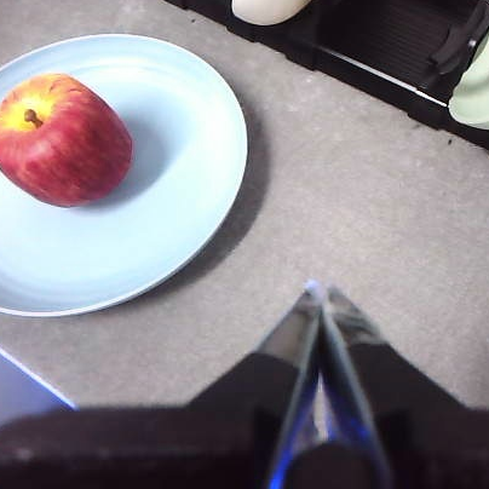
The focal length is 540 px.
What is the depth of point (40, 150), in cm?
28.6
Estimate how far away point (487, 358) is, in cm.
29.5
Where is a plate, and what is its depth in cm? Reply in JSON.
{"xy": [168, 187], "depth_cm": 34.4}
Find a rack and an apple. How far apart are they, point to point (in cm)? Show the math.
Rack: pixel (396, 29), depth ≈ 40.8 cm
Apple: pixel (59, 139), depth ≈ 28.8 cm
Difference across the image ≈ 21.5 cm
Depth difference = 40.8 - 28.8 = 12.0 cm
Total distance = √(difference across the image² + depth difference²) = √(21.5² + 12.0²) = 24.6 cm
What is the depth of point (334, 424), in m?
0.106
